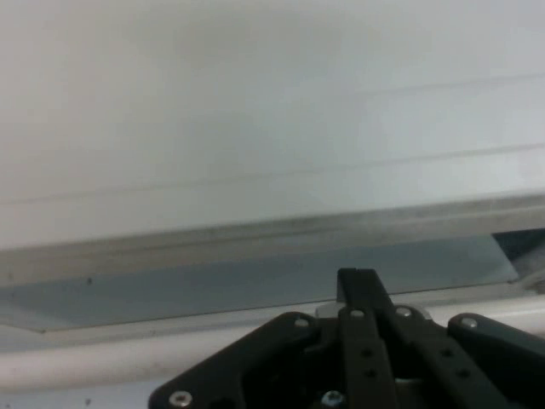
Give me the depth of the surface at x=425, y=204.
1: 8.2 inches
2: 3.1 inches
3: 13.3 inches
4: 5.1 inches
1
How far off is the surface at x=244, y=21 from the surface at x=377, y=43?
1: 7.7 inches
2: 2.4 inches
3: 4.3 inches
2
Has the surface at x=244, y=21 got more than 4 inches of space between it and the camera?
1: No
2: Yes
2
Tell me if the surface at x=179, y=241 is nearer to the camera than 3.4 inches.
1: No
2: Yes
1
